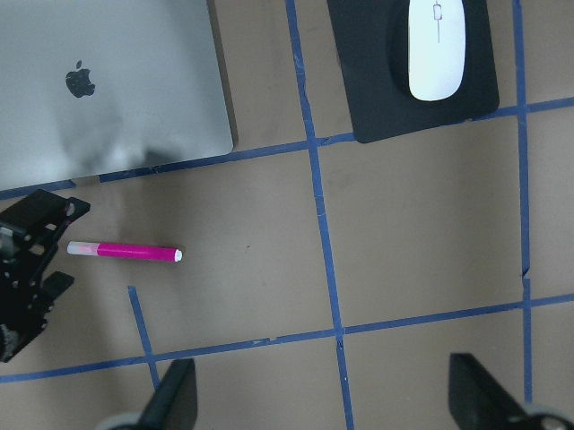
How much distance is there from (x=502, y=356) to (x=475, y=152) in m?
0.27

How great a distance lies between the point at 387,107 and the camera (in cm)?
46.8

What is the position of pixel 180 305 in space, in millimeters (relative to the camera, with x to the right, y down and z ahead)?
(-136, 113, 525)

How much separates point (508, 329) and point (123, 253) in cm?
49.0

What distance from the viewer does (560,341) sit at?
0.54 m

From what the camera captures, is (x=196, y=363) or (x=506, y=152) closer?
(x=506, y=152)

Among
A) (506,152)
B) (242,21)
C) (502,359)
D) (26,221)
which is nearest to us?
(26,221)

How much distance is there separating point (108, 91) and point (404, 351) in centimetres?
47.4

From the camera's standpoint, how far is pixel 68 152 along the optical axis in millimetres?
473

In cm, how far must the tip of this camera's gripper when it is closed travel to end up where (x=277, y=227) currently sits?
34.5

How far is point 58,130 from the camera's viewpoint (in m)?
0.47

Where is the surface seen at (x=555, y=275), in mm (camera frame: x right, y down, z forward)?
(331, 75, 515)

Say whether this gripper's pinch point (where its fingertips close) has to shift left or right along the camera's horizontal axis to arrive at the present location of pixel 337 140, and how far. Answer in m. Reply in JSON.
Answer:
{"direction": "right", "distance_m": 0.044}

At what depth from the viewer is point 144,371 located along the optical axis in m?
0.55

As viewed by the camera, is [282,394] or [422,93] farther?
[282,394]

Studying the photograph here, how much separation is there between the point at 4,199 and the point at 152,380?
0.29 metres

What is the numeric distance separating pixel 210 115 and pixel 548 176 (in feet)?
1.30

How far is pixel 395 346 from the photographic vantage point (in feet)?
1.76

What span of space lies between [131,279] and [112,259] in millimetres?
33

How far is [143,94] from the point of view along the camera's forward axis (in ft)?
1.50

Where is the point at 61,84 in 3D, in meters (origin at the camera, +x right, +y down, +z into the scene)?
(-0.249, -0.143, 0.455)

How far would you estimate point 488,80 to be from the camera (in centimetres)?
46.2

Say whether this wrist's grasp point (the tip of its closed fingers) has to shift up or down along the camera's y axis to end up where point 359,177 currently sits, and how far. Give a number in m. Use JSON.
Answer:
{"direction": "up", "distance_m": 0.101}

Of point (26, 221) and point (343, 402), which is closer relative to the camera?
point (26, 221)

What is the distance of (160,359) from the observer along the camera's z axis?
54.3cm

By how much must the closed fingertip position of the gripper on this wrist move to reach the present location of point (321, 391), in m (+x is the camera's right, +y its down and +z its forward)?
(0.032, 0.176, 0.393)

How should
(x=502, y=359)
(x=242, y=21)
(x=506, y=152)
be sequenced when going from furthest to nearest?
(x=502, y=359) → (x=506, y=152) → (x=242, y=21)
